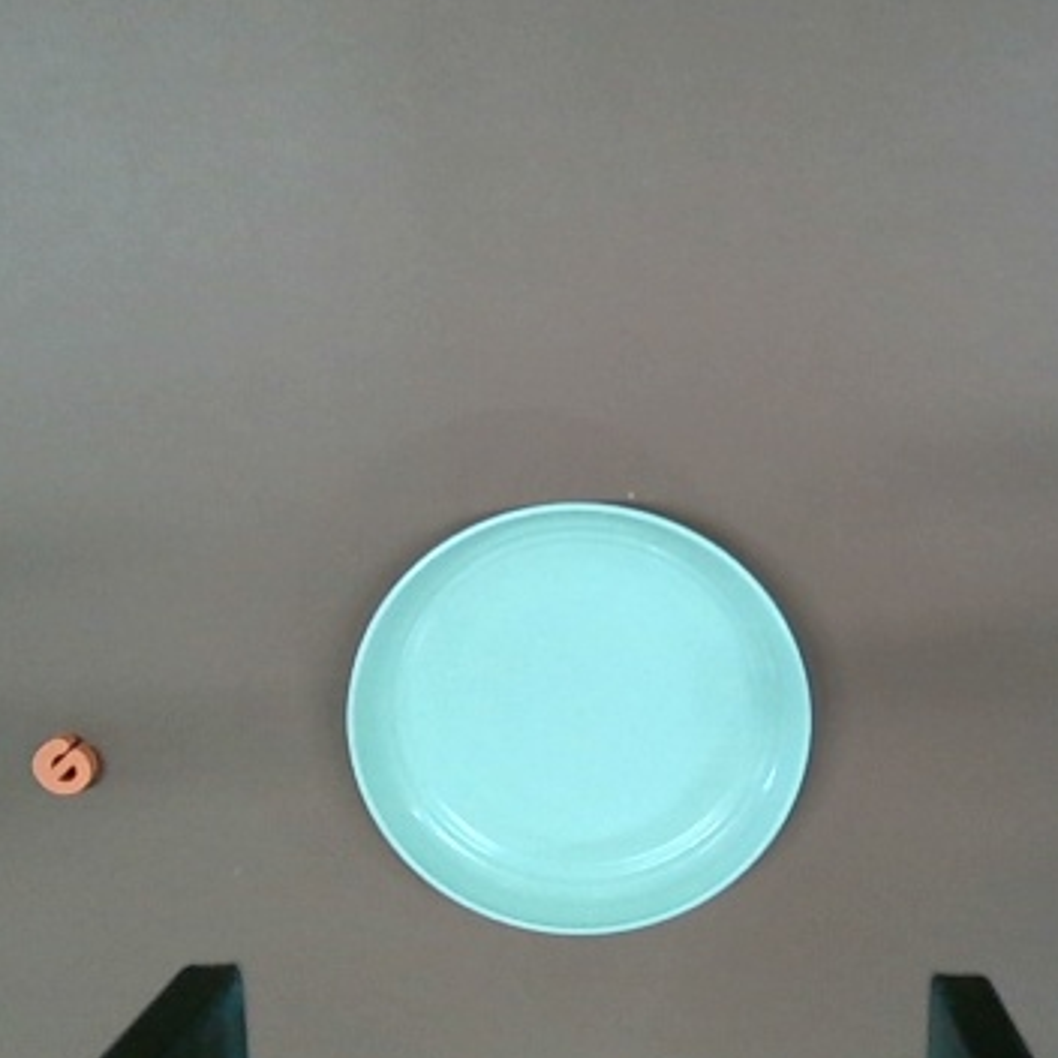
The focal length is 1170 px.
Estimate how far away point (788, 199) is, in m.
0.464
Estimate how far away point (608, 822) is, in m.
0.518
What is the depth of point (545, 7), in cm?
44.6
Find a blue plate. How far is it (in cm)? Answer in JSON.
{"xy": [578, 692], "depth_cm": 50.7}
